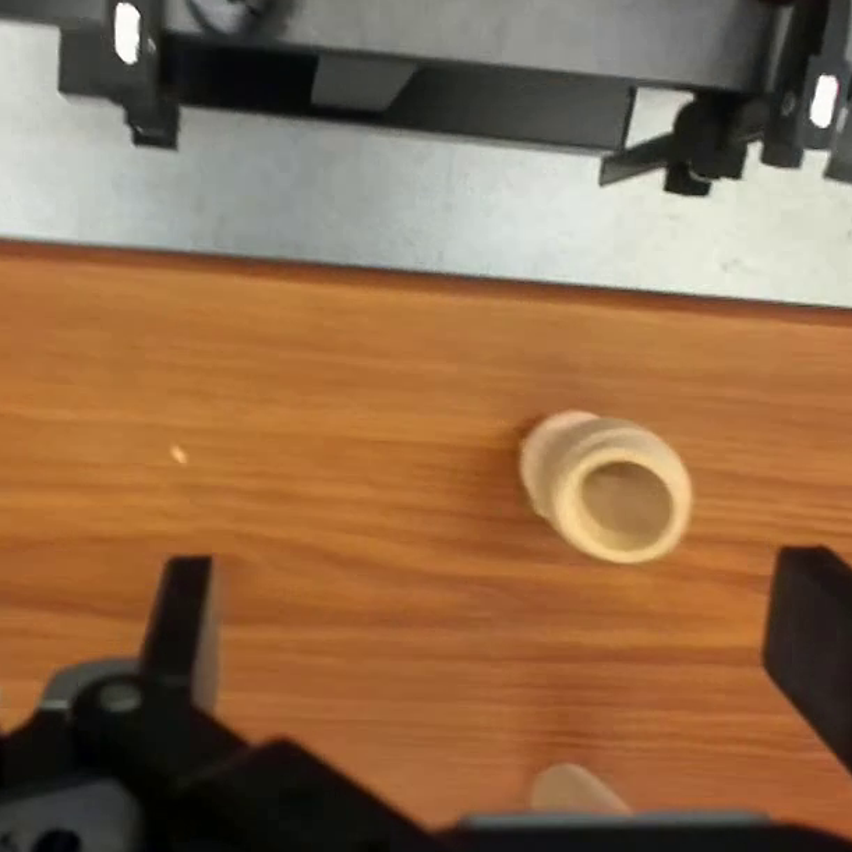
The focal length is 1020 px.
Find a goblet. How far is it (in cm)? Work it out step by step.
Position in the image: (547, 452)
Opposite edges: (590, 557), (618, 419)
Span in the image = √((618 − 590)² + (557 − 419)²) = 141 px
Actual span ≈ 5.1 cm
Distance from the camera = focal length × actual span / span in the image = 1020 × 5.1 / 141 = 36.9 cm
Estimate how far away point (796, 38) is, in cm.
42.9
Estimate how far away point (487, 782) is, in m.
0.453
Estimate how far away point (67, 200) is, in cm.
114.1
